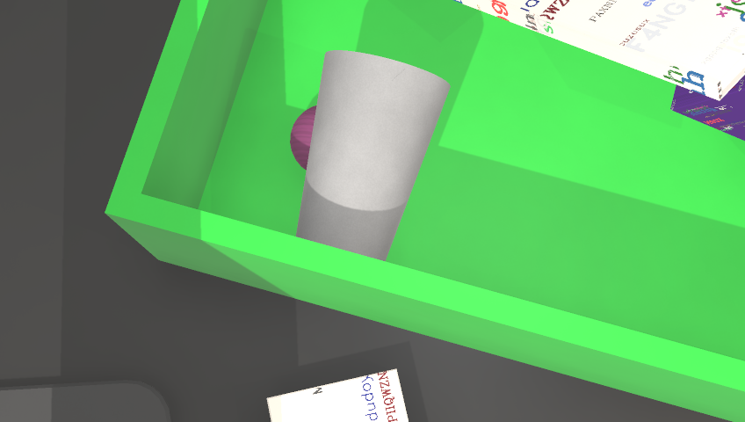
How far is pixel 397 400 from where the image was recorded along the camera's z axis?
52.4cm

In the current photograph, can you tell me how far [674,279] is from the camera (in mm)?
565

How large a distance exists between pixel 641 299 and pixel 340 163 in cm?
20.5

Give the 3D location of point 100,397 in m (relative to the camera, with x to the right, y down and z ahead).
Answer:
(-0.155, 0.106, 0.541)

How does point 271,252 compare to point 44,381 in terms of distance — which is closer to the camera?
point 271,252

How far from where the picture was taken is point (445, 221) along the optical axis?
0.57m

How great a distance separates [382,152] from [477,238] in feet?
0.37

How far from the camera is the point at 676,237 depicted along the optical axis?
571 mm

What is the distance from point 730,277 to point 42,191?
1.370ft

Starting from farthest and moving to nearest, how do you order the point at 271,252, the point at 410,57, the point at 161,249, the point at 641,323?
the point at 410,57 → the point at 641,323 → the point at 161,249 → the point at 271,252

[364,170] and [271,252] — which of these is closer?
[271,252]

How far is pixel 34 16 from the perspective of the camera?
0.61 meters

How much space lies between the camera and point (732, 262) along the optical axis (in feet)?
1.86

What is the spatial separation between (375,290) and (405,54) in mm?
202

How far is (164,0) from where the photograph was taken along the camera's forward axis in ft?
2.00

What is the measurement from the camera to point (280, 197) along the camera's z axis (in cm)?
57.6

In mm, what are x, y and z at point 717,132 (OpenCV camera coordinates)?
(213, -49, 587)
